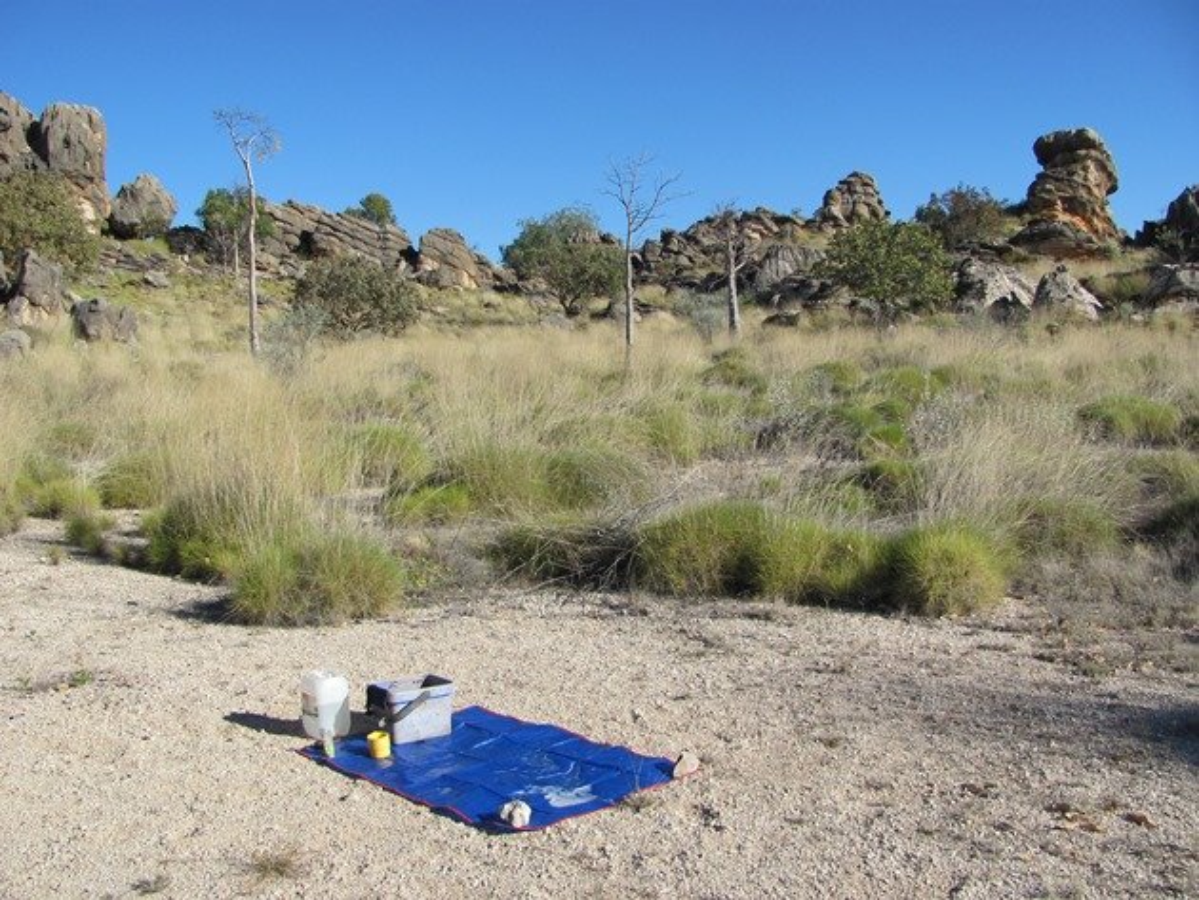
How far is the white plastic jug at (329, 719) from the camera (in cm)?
480.5
